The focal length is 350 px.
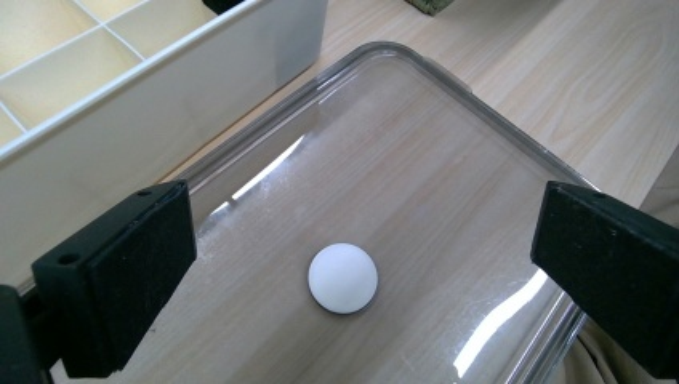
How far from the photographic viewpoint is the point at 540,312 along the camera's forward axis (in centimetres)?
18.4

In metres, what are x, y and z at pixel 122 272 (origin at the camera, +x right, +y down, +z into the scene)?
(-0.039, 0.015, 0.063)

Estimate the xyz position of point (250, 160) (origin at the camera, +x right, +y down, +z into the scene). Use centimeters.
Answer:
(-5.2, -1.9, 20.5)

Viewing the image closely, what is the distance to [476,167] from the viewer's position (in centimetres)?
21.7

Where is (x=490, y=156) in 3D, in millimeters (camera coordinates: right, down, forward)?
(96, -23, 221)

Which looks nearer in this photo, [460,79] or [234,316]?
[234,316]

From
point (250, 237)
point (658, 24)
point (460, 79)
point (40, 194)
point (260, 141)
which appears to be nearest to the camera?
point (40, 194)

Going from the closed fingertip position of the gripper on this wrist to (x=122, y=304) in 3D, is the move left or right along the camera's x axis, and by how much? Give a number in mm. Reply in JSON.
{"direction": "left", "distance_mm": 49}

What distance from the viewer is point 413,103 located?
23.3cm

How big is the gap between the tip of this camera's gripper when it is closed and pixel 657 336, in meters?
0.072

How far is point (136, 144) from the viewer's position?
158 mm

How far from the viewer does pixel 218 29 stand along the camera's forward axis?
14.7 cm

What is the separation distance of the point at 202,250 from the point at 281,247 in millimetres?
41

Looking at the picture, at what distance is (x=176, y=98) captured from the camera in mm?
157

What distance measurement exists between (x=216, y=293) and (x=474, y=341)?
13.2cm

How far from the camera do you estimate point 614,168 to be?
0.742ft

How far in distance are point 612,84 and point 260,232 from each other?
27.7 centimetres

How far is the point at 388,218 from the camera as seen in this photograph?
0.198 meters

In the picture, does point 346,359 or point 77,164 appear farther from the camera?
point 346,359

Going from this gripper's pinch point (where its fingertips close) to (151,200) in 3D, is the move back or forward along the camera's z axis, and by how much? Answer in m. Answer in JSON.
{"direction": "back", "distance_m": 0.035}

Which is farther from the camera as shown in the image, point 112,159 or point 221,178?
point 221,178

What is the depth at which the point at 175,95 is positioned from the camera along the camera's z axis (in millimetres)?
155

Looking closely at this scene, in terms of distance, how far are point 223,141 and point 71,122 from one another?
0.090 meters

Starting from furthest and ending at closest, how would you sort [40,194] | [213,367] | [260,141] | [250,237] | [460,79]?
[460,79] > [260,141] > [250,237] > [213,367] > [40,194]

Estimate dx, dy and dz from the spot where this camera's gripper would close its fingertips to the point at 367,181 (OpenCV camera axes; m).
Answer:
(0.007, -0.008, 0.094)

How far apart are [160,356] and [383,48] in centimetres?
23.1

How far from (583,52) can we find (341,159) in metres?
0.218
